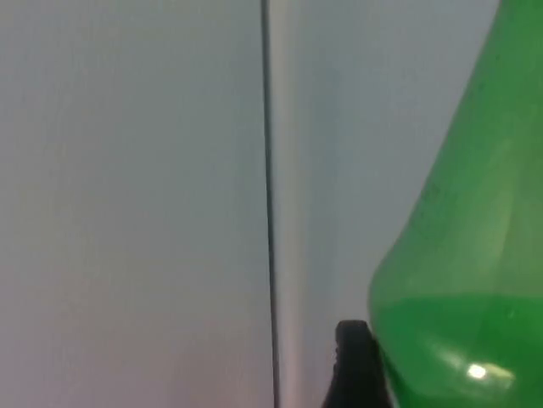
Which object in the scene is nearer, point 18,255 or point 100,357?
point 18,255

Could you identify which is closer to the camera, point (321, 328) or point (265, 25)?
point (265, 25)

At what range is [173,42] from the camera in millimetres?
187

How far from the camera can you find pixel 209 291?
0.219 meters

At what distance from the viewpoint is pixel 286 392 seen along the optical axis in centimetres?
24.8

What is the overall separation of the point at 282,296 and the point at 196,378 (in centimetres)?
5.2

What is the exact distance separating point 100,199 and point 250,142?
0.198 ft

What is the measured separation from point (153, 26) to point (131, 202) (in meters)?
0.064

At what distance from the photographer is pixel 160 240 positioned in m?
0.205

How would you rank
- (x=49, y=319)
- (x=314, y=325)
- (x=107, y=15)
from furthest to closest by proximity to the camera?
(x=314, y=325), (x=49, y=319), (x=107, y=15)

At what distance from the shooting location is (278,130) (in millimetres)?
207

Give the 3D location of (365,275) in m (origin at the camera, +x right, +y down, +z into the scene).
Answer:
(0.041, 0.029, 0.239)

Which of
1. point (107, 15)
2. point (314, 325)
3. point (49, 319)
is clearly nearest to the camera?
point (107, 15)

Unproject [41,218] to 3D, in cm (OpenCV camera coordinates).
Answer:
(-8.3, 0.2, 18.8)

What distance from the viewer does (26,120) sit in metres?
0.176

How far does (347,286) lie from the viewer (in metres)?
0.238

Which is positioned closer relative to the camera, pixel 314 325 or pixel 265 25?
pixel 265 25

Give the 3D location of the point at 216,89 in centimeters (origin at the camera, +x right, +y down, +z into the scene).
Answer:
(-2.2, -4.6, 19.5)

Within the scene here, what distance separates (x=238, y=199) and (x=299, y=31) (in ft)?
0.226

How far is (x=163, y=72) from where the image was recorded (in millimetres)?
188

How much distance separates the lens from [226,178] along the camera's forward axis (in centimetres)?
20.7

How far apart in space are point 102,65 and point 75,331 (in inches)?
4.00
